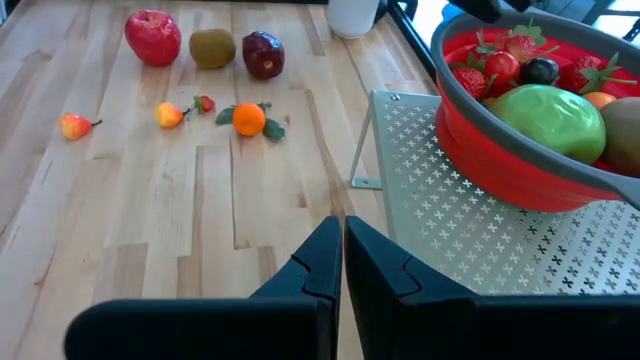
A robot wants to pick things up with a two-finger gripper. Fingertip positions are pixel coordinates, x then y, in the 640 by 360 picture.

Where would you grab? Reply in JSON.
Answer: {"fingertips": [[55, 138], [99, 122]]}

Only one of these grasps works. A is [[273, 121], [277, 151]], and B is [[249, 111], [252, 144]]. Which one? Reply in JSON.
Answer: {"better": "B", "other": "slips"}

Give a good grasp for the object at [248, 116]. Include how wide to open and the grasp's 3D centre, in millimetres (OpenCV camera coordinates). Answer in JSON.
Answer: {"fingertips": [[219, 127], [278, 124]], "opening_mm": 79, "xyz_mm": [-92, -74, 448]}

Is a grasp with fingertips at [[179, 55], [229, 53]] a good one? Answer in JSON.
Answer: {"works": false, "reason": "finger_hits_object"}

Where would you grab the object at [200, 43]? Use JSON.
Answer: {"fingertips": [[183, 55], [239, 47]]}

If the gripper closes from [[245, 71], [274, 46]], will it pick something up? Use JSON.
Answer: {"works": true}

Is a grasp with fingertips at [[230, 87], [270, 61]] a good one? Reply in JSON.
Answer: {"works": false, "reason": "finger_hits_object"}

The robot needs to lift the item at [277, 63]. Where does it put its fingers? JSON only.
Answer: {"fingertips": [[238, 48], [288, 62]]}

